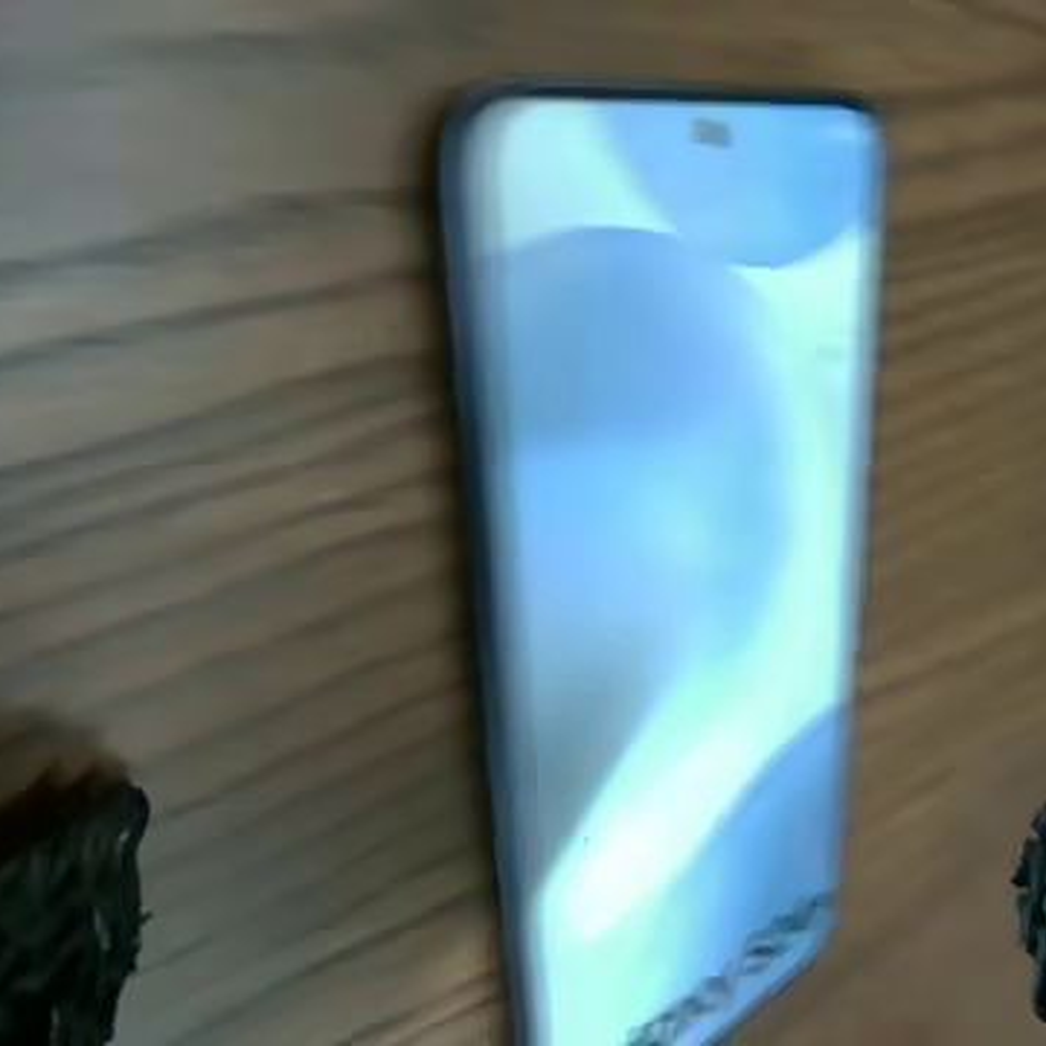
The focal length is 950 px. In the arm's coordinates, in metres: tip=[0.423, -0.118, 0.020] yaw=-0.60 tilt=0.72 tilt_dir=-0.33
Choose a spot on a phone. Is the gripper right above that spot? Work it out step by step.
Phone: at (675, 524)
Going straight down, the gripper lands at: (412, 736)
Gap right in the image ≈ 0.037 m
Gap up in the image ≈ 0.023 m
Image right, in the arm's axes = (cos(yaw), sin(yaw)) = (cos(-0.60), sin(-0.60)) = (0.825, -0.565)
Image up, in the arm's axes = (-sin(yaw), cos(yaw)) = (0.565, 0.825)
Move = gap right * image right + gap up * image up = 0.037 * (0.825, -0.565) + 0.023 * (0.565, 0.825) = (0.044, -0.002) m
Target = tip + move = (0.423, -0.118) + (0.044, -0.002) = (0.467, -0.120) m
Length of the move = sqrt(0.044^2 + (-0.002)^2) = 0.044 m
Lined up (within 0.02 m)? 0.044 >= 0.02, so no
